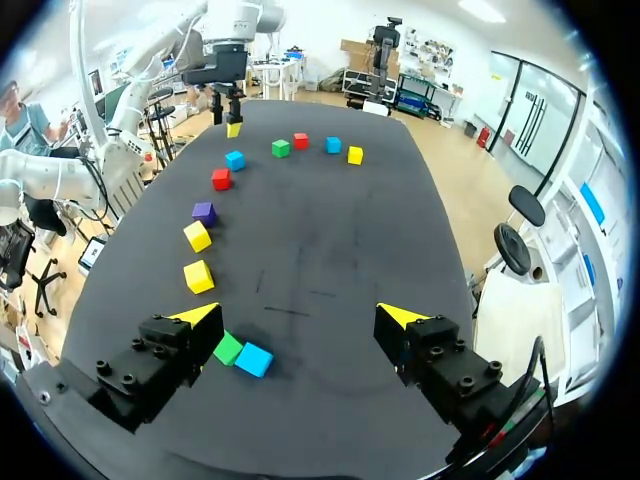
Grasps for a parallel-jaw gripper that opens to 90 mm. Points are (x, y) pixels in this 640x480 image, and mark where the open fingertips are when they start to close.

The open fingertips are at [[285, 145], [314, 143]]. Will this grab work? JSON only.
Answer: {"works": true}

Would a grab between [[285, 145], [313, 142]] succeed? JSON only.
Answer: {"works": true}

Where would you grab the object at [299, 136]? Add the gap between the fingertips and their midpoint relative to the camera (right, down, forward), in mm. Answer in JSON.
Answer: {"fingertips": [[289, 144], [310, 143]], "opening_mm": 51, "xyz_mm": [-15, -222, 499]}

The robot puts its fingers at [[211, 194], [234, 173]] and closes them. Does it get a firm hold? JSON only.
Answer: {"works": true}

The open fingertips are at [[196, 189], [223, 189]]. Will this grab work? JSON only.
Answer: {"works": false, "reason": "finger_hits_object"}

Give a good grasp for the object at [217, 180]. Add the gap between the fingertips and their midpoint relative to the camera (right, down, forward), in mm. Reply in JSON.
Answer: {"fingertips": [[210, 184], [235, 182]], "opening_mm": 53, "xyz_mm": [-165, -98, 390]}

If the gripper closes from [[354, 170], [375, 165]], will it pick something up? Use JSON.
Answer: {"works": false, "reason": "misses"}

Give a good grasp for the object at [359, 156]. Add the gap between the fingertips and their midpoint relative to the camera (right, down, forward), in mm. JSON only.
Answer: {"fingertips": [[343, 156], [364, 160]], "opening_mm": 52, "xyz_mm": [114, -177, 474]}

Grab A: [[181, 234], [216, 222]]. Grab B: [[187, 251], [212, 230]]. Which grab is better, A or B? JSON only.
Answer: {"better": "B", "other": "slips"}

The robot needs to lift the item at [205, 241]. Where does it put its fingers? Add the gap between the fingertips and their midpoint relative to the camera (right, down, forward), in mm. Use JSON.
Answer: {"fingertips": [[186, 248], [214, 232]], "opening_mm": 52, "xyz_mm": [-167, 12, 304]}

